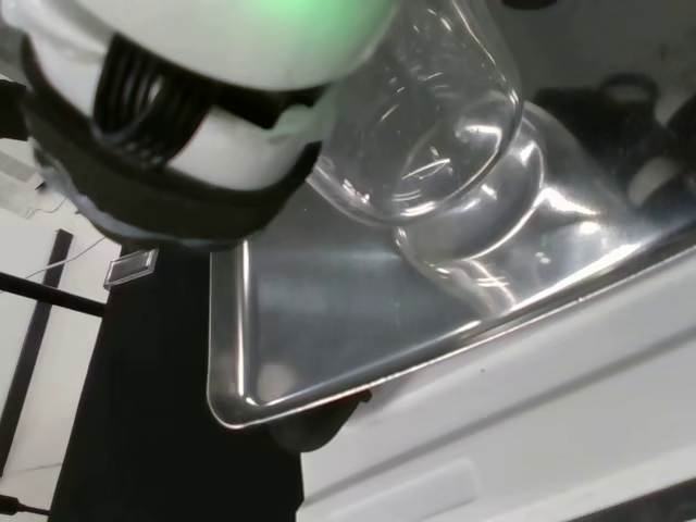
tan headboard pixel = Tan headboard not found.
can see the pan = Y.
shallower of the spot at pixel [468, 423] and the spot at pixel [136, 331] = The spot at pixel [468, 423].
viewer distance to the spot at pixel [222, 444] = 11 in.
